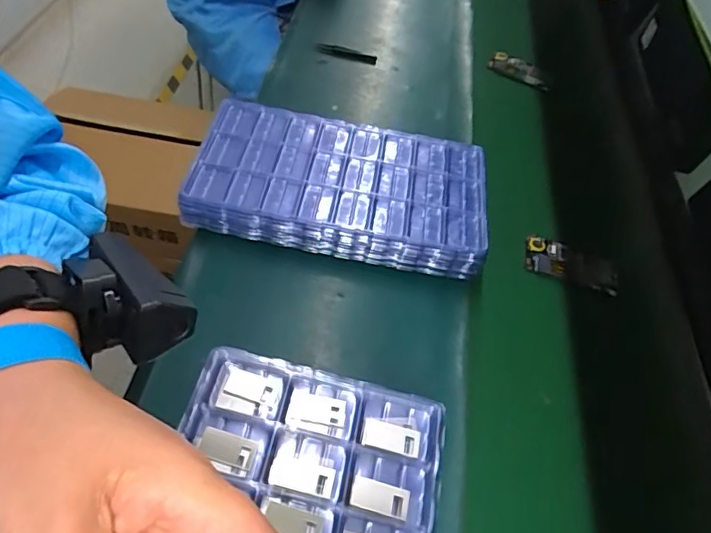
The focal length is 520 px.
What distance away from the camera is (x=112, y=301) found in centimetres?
22.4

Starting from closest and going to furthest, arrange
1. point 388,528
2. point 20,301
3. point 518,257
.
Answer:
point 20,301
point 388,528
point 518,257

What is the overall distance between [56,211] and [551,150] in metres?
0.937

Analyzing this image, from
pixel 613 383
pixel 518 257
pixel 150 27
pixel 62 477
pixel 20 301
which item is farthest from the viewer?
pixel 150 27

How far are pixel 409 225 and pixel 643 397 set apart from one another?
0.339 m

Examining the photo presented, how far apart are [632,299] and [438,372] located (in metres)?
0.309

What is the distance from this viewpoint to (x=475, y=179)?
2.450 feet

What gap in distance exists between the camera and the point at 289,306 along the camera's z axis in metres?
0.636

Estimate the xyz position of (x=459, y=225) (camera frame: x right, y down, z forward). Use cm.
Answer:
(13.6, -5.6, 68.8)

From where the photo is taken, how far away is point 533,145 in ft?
3.328

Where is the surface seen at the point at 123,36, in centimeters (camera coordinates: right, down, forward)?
(-65.6, -65.3, 139.8)

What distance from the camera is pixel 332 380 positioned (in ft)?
1.498

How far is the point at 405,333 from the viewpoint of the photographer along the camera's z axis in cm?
62.3

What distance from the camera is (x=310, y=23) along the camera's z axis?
98.0 centimetres

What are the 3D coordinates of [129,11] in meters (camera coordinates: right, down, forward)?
(-0.600, -0.677, 1.305)

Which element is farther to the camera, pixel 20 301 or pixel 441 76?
pixel 441 76

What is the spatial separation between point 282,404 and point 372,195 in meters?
0.337

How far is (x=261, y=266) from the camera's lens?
0.662 metres

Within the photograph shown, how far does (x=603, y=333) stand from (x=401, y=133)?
0.384 metres

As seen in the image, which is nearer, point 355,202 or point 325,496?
point 325,496

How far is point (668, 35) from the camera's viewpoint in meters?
1.082

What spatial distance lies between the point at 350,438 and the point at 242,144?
0.451m

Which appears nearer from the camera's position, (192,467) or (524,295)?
(192,467)
